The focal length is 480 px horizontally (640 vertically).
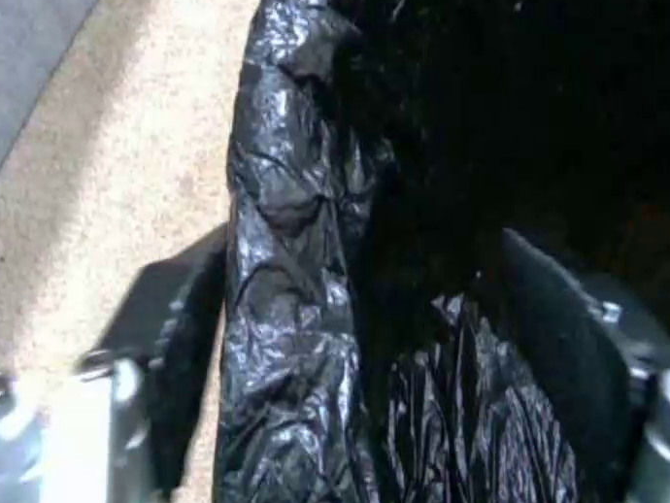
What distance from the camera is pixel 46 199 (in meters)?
0.394

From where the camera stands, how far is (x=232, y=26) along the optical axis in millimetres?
450

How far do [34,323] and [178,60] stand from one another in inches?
8.32

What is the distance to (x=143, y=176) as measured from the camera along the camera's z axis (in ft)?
1.316

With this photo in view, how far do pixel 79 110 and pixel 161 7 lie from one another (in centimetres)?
11.1

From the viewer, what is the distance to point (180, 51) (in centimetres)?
44.2

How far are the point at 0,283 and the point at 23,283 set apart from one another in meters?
0.019

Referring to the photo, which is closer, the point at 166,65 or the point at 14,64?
the point at 14,64

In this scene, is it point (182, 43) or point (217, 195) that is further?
point (182, 43)

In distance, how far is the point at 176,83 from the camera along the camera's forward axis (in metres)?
0.431

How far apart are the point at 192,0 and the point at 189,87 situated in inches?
3.20

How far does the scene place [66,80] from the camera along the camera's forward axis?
43.1cm

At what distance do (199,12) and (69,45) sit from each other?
0.401 ft

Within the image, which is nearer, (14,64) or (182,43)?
(14,64)

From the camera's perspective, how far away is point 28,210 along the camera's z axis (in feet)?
1.282

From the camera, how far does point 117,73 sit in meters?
0.436

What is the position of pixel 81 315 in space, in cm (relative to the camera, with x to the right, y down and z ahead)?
(-19.8, 3.7, 36.3)

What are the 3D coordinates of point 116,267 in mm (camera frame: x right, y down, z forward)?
(-176, 9, 375)

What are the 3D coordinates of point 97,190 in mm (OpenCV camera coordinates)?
(-202, -39, 397)

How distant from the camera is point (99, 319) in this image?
362 millimetres

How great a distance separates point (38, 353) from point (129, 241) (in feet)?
0.301
